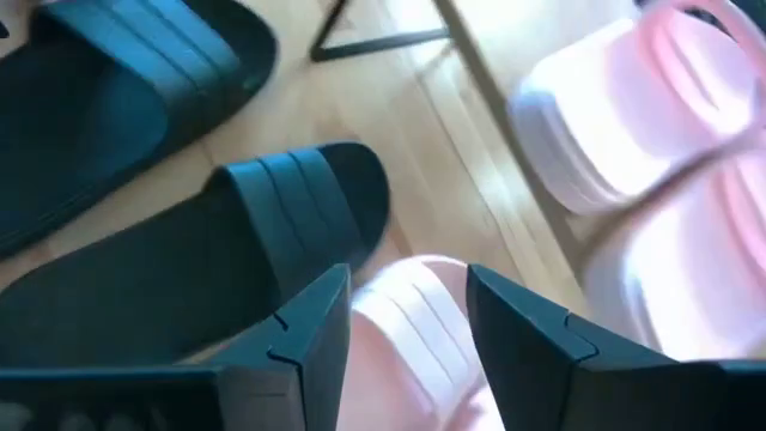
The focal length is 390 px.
Does the end effector have to travel left to line up with the black slide located at (192, 269)?
[A] No
[B] Yes
[B]
Are my finger tips less than 220 millimeters off from the pink slide located at (412, 341)?
[A] No
[B] Yes
[B]
How much further along its pointing direction must the tool tip go to reach the level of the black slide located at (192, 269)?
[A] 74 millimeters
[B] 110 millimeters
[C] 49 millimeters
[B]
